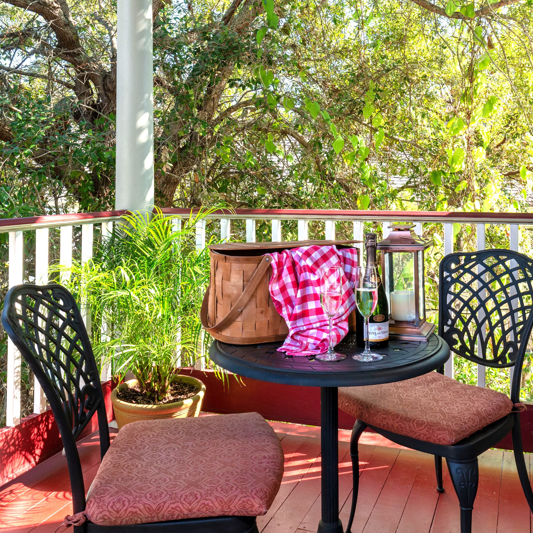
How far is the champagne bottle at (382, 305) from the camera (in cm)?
182.9
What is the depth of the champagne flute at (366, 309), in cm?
178.8
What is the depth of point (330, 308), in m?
1.749
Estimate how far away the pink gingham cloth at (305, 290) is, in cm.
177.1
